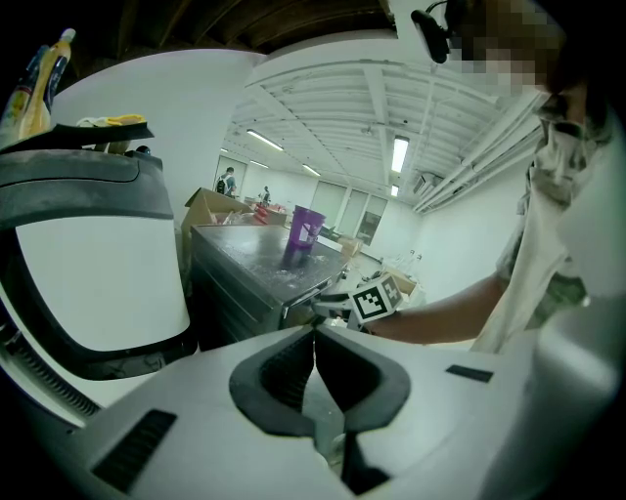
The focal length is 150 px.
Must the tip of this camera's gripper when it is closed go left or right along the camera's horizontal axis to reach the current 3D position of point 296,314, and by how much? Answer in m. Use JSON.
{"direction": "left", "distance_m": 0.049}

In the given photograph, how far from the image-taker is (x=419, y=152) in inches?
79.08

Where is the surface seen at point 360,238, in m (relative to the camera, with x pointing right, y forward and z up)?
(1.822, 5.421, 0.506)

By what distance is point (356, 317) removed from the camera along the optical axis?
11.04 inches

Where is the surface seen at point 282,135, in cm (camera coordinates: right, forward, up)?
(-82.4, 337.9, 321.2)

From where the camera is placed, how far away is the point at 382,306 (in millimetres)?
245

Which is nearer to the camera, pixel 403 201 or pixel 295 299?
pixel 295 299

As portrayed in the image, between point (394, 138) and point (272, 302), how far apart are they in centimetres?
237.1

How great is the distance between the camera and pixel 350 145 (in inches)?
112.93

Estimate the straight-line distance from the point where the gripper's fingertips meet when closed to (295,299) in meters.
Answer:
0.243

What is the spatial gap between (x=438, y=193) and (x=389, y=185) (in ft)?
5.952

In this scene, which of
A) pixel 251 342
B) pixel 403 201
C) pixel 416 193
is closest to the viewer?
pixel 251 342

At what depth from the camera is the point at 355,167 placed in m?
4.062

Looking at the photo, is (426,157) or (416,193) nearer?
(426,157)

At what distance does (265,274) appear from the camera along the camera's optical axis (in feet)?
1.262

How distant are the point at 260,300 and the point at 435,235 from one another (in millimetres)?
4109

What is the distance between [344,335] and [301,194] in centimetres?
597.2

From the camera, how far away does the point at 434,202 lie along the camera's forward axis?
10.714 ft

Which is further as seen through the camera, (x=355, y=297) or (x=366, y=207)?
(x=366, y=207)

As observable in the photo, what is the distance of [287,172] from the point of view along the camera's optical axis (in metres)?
5.613

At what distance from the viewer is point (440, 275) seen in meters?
2.050

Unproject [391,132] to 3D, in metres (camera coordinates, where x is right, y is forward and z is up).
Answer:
(1.144, 1.627, 1.734)

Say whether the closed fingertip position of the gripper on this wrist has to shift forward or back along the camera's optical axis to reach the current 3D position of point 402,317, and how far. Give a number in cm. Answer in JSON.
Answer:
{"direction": "forward", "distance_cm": 13.4}

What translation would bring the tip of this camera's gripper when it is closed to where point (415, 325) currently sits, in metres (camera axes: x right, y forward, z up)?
(0.182, 0.114, -0.083)

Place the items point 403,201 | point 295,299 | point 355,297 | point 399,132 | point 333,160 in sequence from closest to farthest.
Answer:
1. point 355,297
2. point 295,299
3. point 399,132
4. point 333,160
5. point 403,201

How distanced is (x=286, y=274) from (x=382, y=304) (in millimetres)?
270

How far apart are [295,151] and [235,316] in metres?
5.303
